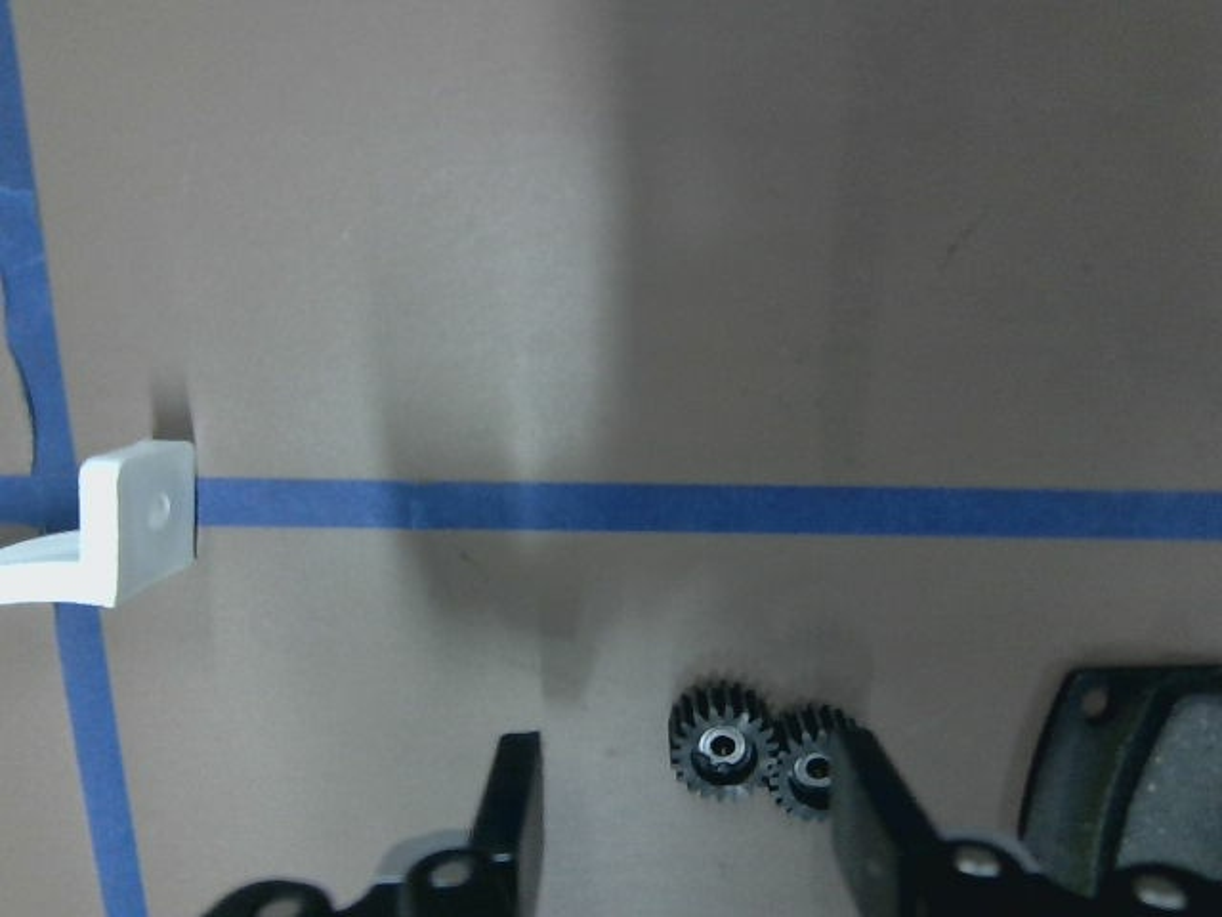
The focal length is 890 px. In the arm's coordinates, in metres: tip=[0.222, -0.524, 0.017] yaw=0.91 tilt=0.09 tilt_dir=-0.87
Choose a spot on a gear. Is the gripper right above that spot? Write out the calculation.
Gear: pixel (722, 746)
Where the gripper would land: (680, 725)
Error right in the picture ≈ 0.009 m
Error up in the picture ≈ -0.005 m
Picture right, in the arm's axes = (cos(yaw), sin(yaw)) = (cos(0.91), sin(0.91)) = (0.614, 0.790)
Picture up, in the arm's axes = (-sin(yaw), cos(yaw)) = (-0.790, 0.614)
Move = error right * picture right + error up * picture up = 0.009 * (0.614, 0.790) + (-0.005) * (-0.790, 0.614) = (0.009, 0.004) m
New position = tip + move = (0.222, -0.524) + (0.009, 0.004) = (0.231, -0.520) m
Distance to move = sqrt(0.009^2 + 0.004^2) = 0.010 m
Lined up (within 0.02 m)? 0.010 < 0.02, so yes
